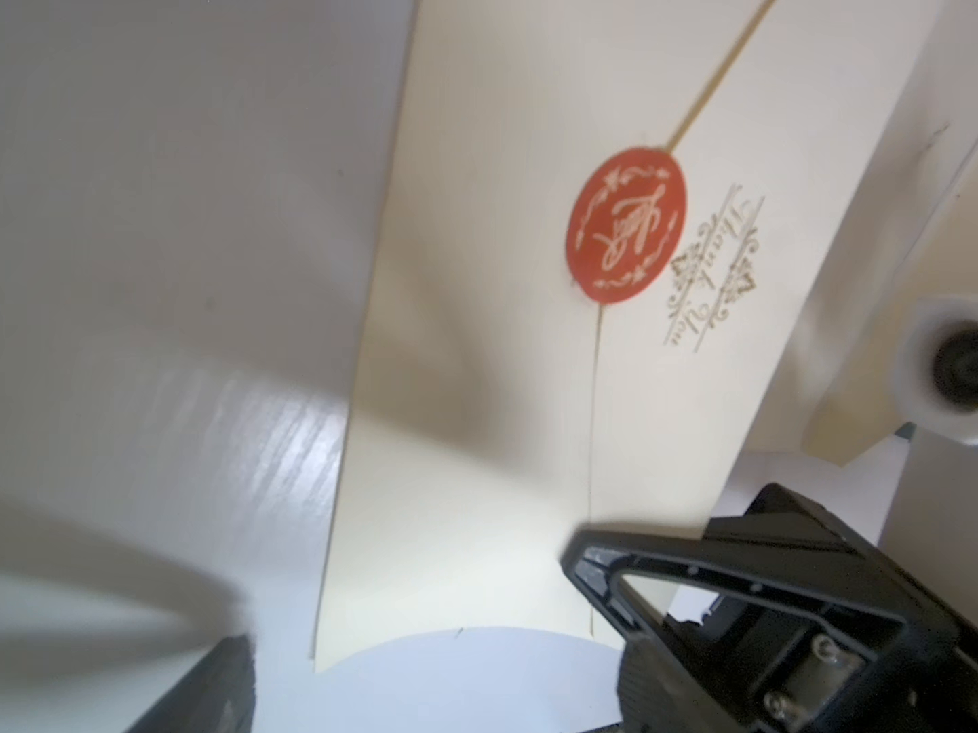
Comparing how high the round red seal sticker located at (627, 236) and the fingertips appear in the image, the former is higher.
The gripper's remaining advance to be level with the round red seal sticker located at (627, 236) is 4 centimetres.
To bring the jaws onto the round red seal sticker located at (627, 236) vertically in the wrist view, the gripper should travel 7 centimetres up.
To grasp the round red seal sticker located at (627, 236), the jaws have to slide right.
